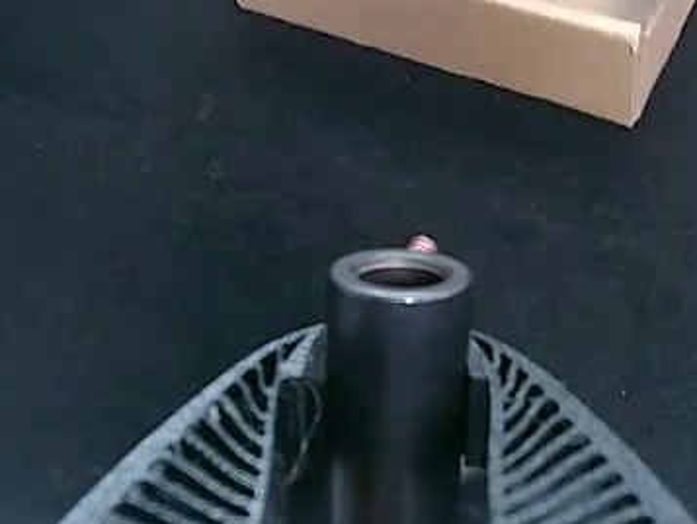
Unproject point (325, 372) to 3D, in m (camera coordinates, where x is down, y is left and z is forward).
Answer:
(0.015, 0.003, 0.127)

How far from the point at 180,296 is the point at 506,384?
182 millimetres

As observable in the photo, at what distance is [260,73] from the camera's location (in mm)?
325

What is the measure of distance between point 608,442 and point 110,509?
55 millimetres

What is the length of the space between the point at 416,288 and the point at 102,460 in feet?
0.545

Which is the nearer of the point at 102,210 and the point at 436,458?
the point at 436,458

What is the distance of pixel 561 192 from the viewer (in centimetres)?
27.3

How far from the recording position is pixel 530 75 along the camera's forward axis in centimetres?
27.5

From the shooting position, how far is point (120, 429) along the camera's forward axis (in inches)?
10.62

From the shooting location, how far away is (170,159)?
1.030 feet

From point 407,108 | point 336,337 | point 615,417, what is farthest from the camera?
point 407,108

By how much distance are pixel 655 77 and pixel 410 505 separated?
197 millimetres

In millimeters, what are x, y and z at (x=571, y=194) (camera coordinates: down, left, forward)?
(-21, -70, 272)

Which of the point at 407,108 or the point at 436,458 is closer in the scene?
the point at 436,458

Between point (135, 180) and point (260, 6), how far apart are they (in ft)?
0.254

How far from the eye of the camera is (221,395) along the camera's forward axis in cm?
11.4

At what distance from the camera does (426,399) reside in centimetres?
12.1

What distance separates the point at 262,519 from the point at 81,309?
0.211 meters

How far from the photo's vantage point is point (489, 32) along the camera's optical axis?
266 millimetres

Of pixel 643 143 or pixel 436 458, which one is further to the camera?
pixel 643 143

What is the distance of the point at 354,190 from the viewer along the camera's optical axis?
29.3cm

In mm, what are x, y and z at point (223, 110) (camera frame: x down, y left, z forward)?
(-55, 45, 320)

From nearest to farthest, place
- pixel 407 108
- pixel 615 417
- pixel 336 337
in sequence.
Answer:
pixel 336 337
pixel 615 417
pixel 407 108
